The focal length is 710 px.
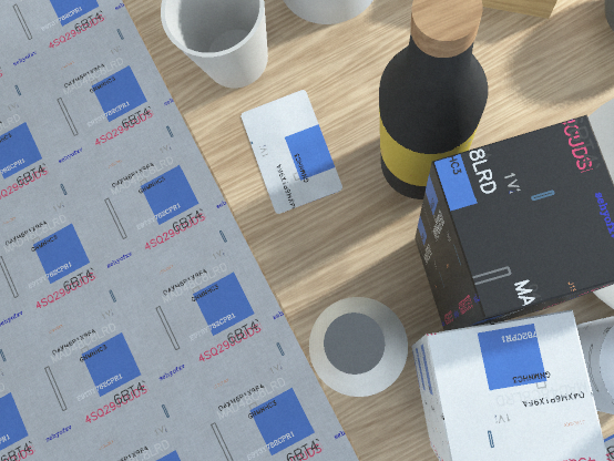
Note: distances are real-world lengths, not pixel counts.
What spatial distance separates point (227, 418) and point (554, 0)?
111.8cm

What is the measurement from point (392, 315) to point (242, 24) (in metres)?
0.28

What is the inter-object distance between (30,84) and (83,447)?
0.81m

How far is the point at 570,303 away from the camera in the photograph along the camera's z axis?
0.50 metres

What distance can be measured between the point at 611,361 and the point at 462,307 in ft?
0.26

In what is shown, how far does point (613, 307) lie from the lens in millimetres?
477

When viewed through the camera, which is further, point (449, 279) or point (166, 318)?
point (166, 318)

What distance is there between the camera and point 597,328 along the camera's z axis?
414mm

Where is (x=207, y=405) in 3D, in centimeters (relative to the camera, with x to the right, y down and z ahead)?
(-20.1, 35.3, 144.2)

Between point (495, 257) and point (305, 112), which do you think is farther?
point (305, 112)

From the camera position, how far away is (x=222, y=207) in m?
1.52

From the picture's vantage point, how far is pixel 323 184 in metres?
0.54

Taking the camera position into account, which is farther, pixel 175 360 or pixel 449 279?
pixel 175 360

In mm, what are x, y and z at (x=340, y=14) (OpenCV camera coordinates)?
(26, -165, 549)

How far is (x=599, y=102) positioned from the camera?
527 millimetres

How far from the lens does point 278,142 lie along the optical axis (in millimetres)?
547

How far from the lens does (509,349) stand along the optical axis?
0.32 meters
